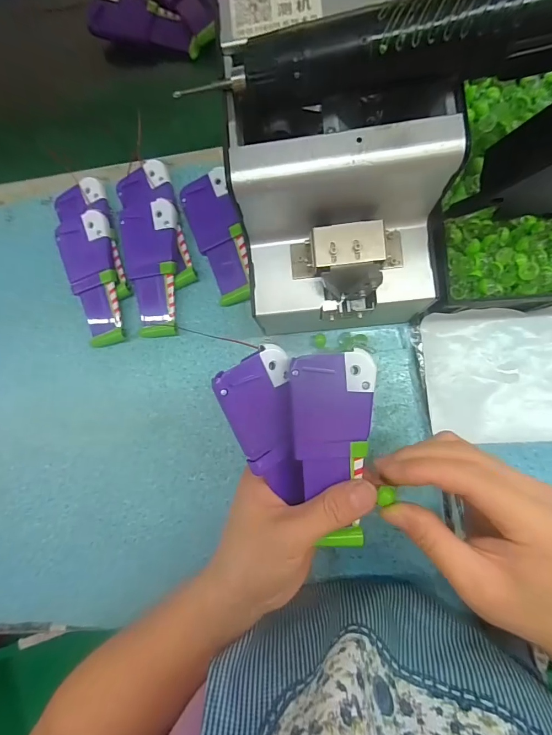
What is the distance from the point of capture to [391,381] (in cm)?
32.3

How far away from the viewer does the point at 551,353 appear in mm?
312

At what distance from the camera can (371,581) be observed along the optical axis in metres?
0.31

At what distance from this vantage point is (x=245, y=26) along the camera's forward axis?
0.21m

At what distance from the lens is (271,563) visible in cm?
20.8

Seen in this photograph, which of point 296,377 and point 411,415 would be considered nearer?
point 296,377

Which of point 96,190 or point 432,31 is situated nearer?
point 432,31

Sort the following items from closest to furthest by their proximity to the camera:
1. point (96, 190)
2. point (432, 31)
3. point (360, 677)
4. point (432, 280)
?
point (432, 31), point (360, 677), point (432, 280), point (96, 190)

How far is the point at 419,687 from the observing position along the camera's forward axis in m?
0.22

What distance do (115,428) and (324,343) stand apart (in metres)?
0.21

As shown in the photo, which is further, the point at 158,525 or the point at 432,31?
the point at 158,525

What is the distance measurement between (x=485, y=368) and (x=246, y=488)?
22.3cm

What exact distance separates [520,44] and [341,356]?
163mm

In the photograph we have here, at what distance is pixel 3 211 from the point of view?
1.257 feet

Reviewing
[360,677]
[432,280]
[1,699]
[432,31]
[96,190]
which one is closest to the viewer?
[432,31]

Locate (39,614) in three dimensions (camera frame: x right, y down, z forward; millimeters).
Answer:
(-218, 229, 334)

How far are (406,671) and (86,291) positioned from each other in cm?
37.7

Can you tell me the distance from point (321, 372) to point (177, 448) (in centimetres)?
17.5

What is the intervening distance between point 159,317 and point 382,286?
19.8 cm

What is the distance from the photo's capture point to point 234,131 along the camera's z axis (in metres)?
0.21

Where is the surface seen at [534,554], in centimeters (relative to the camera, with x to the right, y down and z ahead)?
(12.4, 9.0, 18.2)

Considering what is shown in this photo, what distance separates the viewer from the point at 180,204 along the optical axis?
0.35 m

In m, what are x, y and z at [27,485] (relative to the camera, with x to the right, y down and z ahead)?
(-0.241, 0.115, 0.349)
